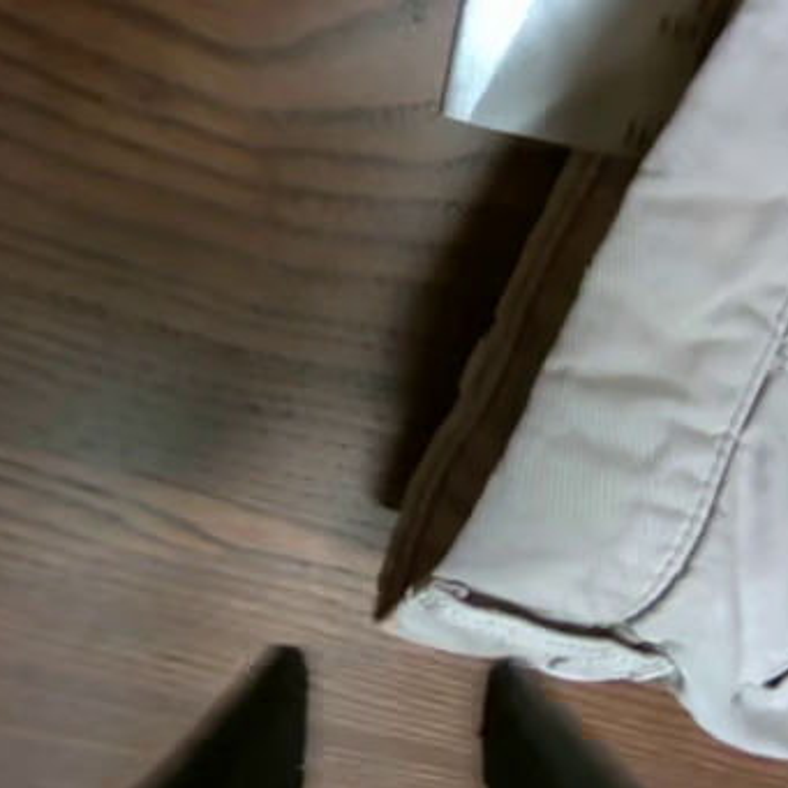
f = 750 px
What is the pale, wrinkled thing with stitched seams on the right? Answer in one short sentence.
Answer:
It is a piece of stitched fabric, probably part of a garment.
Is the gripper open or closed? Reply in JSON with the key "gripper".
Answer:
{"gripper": "open"}
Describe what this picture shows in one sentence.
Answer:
A pale, stitched piece of fabric that looks like a garment lies on a brown wood-grain surface, with a shiny metallic strip at the top and two dark gripper fingers at the bottom edge.
Is the point @ (548, 56) at a distance of less than 8 cm from the tips of the gripper fingers? Reply YES or NO.
Answer:
NO
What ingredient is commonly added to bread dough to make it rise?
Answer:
Yeast
